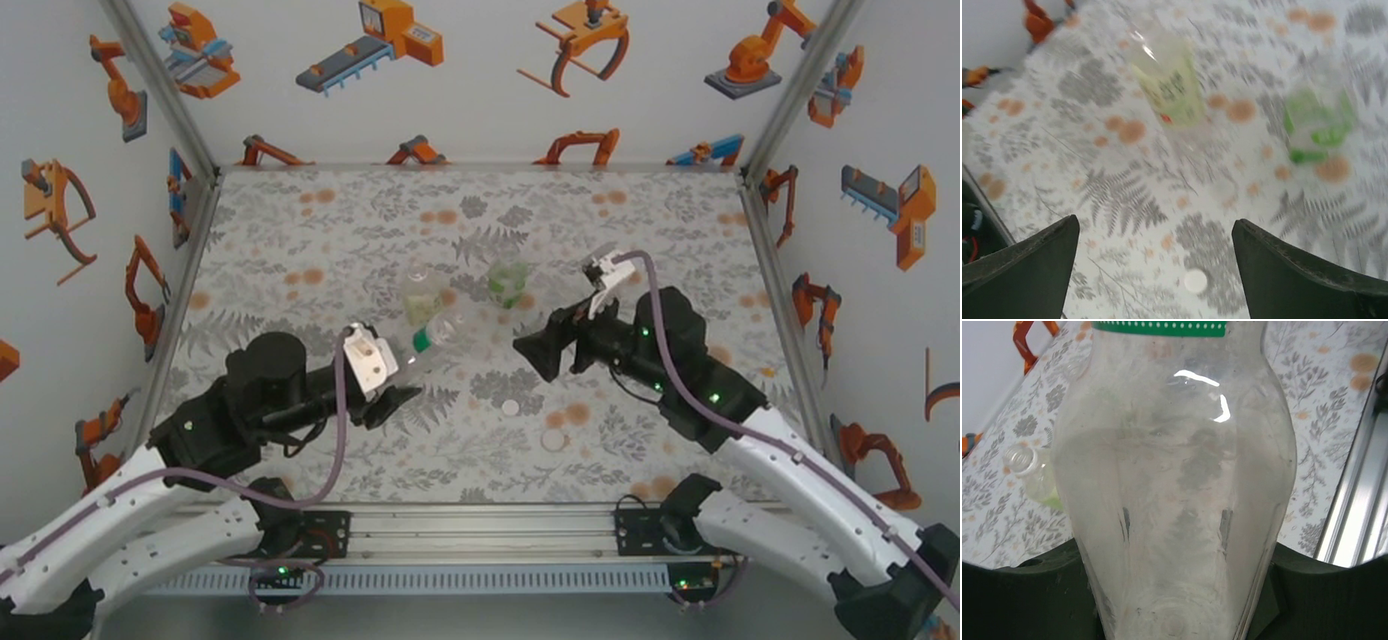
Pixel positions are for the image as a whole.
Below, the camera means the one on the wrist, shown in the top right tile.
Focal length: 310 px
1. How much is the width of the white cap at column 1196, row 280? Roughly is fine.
1 in
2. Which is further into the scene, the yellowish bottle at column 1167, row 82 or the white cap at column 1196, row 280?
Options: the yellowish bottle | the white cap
the white cap
